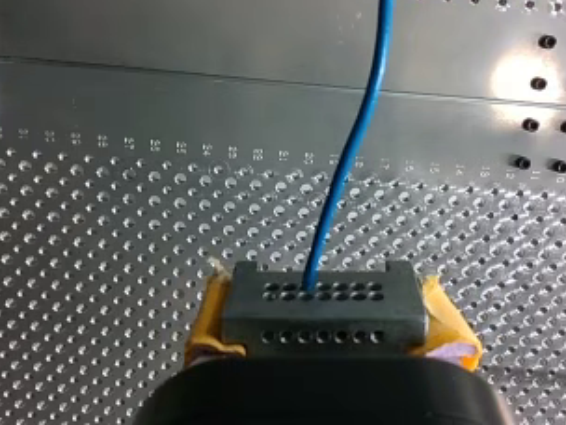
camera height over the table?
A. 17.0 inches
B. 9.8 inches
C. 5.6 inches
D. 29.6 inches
A
